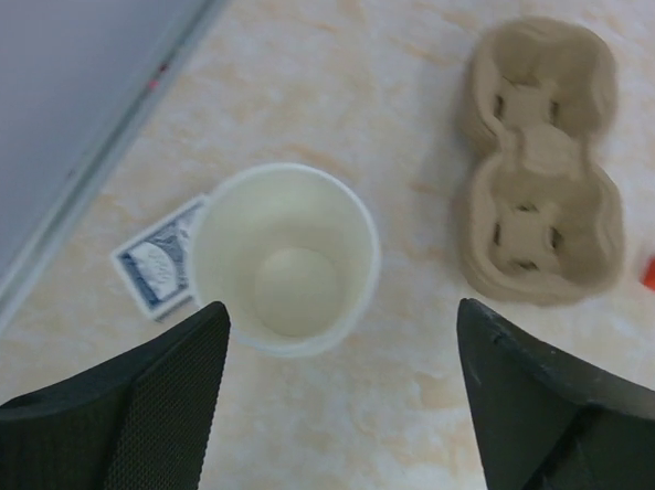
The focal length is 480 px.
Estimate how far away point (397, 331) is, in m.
0.382
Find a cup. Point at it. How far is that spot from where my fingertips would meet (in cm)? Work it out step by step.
Where the fingertips would meet: at (342, 311), depth ≈ 14.9 cm
Cup: at (284, 254), depth ≈ 33.2 cm
Forward = object depth - fingertip depth = 33.2 - 14.9 = 18.3 cm
Right of the fingertips ≈ -4.0 cm
Down from the fingertips ≈ -1.6 cm
Distance = sqrt(forward^2 + right^2 + down^2) = sqrt(18.3^2 + (-4.0)^2 + (-1.6)^2) = 18.8 cm
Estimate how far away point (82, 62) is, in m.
0.396
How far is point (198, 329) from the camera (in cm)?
11.6
